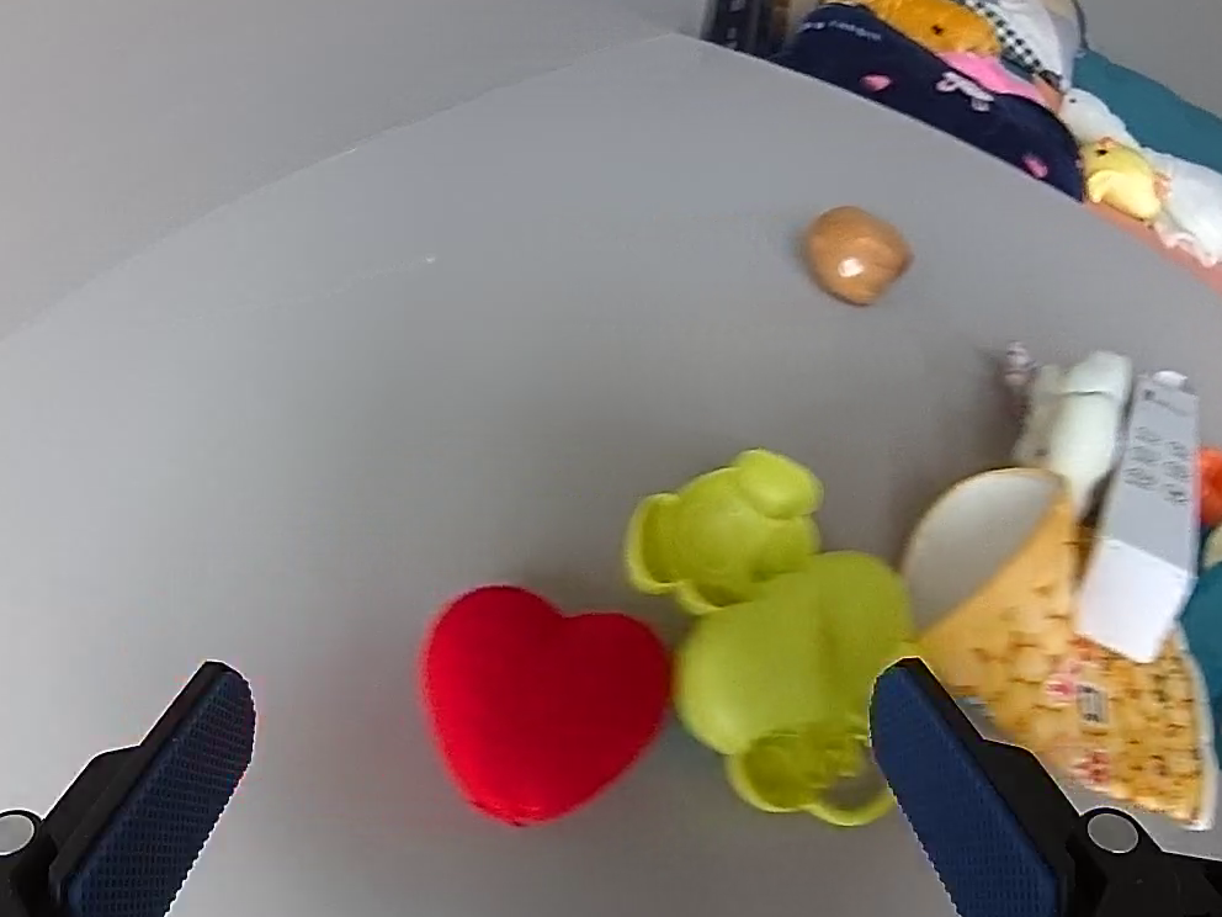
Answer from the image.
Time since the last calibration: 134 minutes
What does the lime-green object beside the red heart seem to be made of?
Plastic or rubber

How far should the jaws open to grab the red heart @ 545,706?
46 mm

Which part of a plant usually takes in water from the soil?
The roots

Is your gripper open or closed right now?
My gripper is open.

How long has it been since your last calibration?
It has been 134 minutes since my last calibration.

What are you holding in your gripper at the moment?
I'm not holding anything.

